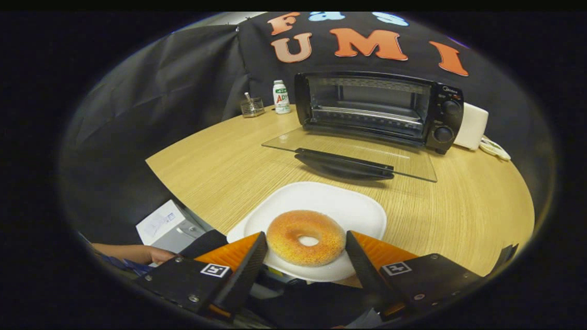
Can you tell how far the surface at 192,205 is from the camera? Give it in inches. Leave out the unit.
7.3

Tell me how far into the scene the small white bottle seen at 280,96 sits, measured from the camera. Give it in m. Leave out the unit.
0.546

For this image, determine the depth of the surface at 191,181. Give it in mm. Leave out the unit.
248

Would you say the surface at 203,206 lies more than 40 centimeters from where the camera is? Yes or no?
no

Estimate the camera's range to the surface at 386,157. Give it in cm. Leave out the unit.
23.9

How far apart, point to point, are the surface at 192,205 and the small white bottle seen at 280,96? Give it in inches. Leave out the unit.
21.3

